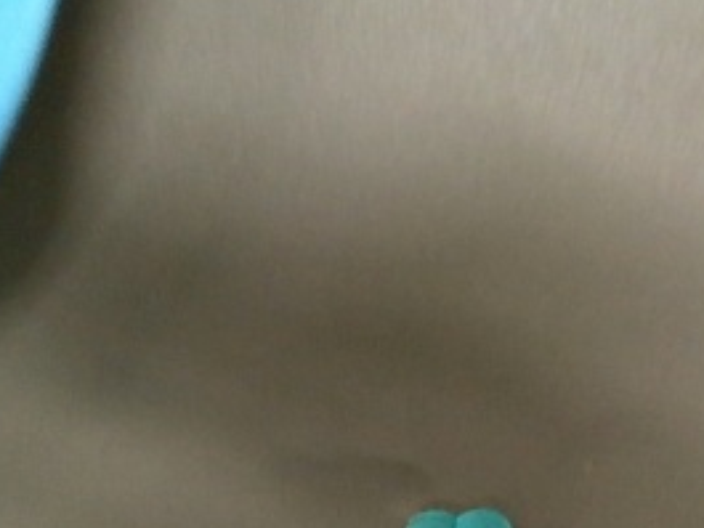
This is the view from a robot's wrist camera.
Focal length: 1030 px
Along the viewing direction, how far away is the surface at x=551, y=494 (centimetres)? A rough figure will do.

The surface at x=551, y=494 is at a depth of 17 cm.

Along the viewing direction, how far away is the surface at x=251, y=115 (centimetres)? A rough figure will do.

The surface at x=251, y=115 is at a depth of 16 cm.

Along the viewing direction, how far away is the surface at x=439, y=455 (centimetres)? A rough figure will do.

The surface at x=439, y=455 is at a depth of 17 cm.

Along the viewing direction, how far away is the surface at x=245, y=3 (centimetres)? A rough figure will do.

The surface at x=245, y=3 is at a depth of 16 cm.

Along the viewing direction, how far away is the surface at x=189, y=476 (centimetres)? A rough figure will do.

The surface at x=189, y=476 is at a depth of 17 cm.

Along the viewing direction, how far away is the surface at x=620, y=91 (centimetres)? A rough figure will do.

The surface at x=620, y=91 is at a depth of 15 cm.

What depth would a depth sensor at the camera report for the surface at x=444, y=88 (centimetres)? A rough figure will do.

From the lens, the surface at x=444, y=88 is about 16 cm away.

